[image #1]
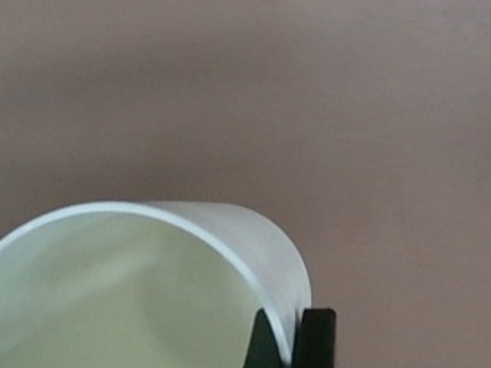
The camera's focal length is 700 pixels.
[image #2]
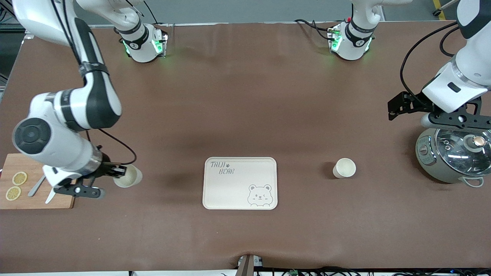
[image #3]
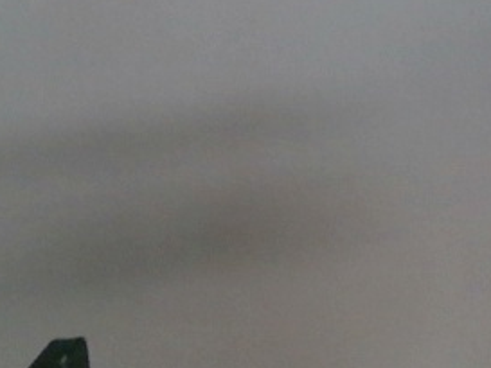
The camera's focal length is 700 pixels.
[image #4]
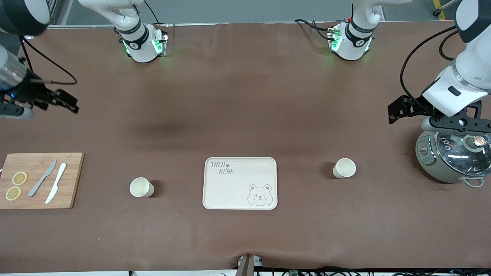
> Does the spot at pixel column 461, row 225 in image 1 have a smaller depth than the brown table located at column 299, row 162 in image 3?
yes
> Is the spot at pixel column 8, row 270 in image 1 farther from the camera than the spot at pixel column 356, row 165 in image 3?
no
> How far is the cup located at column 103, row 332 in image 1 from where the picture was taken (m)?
0.201 m
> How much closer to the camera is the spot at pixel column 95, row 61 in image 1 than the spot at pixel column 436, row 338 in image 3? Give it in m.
0.177 m
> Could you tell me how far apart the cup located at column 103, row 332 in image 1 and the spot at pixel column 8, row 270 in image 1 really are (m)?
0.046 m
